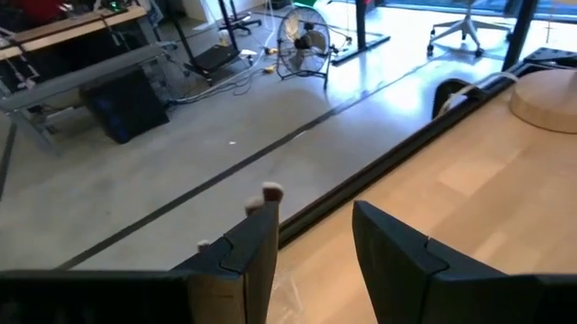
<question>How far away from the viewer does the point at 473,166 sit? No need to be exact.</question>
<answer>About 0.40 metres.</answer>
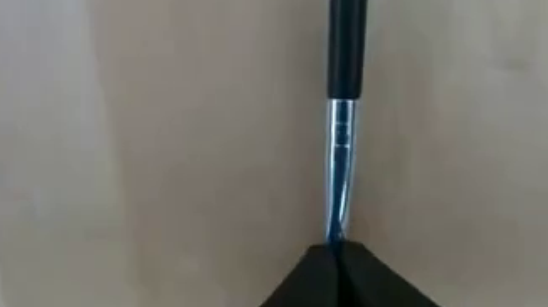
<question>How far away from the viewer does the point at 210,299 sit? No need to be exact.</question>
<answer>About 0.10 metres.</answer>
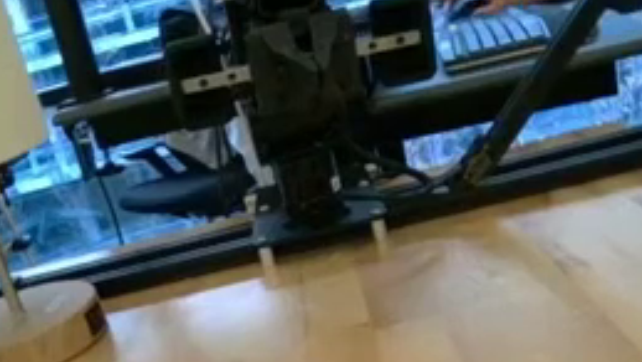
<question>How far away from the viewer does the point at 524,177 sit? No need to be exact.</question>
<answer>About 0.77 metres.</answer>
